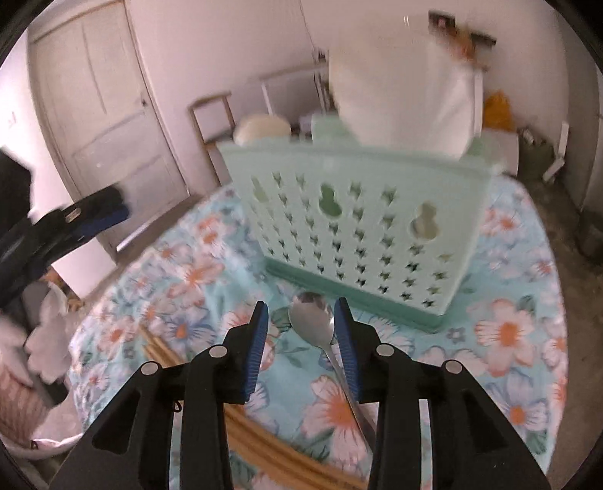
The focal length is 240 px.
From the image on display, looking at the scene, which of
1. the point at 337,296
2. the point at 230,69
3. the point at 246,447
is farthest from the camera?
the point at 230,69

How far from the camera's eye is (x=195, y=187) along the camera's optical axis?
171.5cm

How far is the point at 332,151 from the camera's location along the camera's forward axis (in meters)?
0.115

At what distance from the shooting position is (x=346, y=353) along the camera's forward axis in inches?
3.44

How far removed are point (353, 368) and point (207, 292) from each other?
0.650 feet

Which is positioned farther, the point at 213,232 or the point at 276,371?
the point at 213,232

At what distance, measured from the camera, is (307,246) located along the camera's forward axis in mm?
186

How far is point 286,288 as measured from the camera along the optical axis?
0.225 metres

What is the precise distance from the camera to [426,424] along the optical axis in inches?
4.20

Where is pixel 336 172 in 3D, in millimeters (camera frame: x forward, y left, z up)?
(123, -19, 39)

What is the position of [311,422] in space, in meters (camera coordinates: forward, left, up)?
(0.129, -0.007, -0.122)

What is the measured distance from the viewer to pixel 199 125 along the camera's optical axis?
1.423 m

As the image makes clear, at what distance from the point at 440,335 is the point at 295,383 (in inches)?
4.68

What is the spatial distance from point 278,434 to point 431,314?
0.471 ft

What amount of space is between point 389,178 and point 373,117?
0.102ft

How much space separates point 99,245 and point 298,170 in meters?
1.649

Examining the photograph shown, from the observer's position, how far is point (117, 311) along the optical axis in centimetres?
23.7

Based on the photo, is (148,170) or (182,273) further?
(148,170)

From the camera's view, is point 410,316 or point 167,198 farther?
point 167,198

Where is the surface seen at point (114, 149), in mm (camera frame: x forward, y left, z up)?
(1179, 1332, 694)

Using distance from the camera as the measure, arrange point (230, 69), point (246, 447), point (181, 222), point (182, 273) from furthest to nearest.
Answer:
1. point (230, 69)
2. point (181, 222)
3. point (182, 273)
4. point (246, 447)

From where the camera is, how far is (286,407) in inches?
5.48

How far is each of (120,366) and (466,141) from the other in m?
0.336
